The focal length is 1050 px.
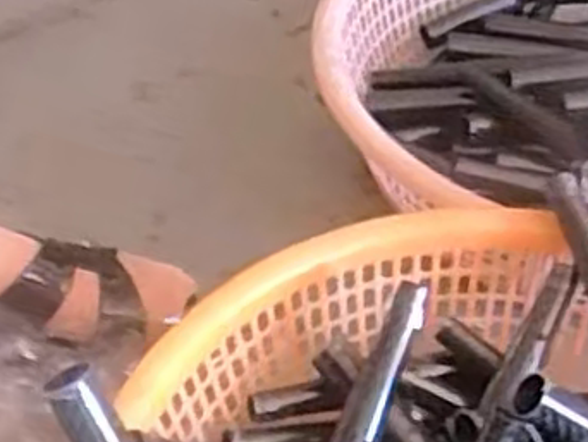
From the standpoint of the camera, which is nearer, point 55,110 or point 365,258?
point 365,258

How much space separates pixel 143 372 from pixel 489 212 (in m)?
0.216

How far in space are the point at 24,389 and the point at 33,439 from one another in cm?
3.0

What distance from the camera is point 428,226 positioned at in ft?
1.930

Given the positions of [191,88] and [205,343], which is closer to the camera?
[205,343]

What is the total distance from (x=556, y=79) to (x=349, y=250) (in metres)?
0.264

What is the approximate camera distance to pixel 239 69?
2.960ft

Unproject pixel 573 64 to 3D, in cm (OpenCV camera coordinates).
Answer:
(20.2, -11.3, 77.5)

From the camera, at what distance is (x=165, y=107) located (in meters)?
0.871

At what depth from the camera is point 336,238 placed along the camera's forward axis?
577 millimetres

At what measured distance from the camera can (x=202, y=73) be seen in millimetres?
898

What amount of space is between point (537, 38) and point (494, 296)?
0.292m

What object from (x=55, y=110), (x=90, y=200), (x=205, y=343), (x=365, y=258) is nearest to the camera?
(x=205, y=343)

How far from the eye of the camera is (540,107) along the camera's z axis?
2.437ft

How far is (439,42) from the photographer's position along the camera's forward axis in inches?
33.73

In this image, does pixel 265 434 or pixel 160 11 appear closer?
pixel 265 434

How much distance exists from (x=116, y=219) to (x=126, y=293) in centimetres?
10.4

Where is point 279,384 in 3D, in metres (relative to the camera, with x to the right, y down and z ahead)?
(-0.008, 0.090, 0.581)

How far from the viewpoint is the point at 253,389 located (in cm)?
57.0

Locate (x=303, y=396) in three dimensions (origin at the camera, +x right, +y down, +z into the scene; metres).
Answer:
(0.005, 0.096, 0.573)

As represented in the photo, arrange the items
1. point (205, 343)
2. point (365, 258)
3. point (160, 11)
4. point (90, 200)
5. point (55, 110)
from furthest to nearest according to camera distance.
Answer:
1. point (160, 11)
2. point (55, 110)
3. point (90, 200)
4. point (365, 258)
5. point (205, 343)

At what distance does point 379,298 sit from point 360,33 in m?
0.269

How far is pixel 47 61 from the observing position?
91.4 cm
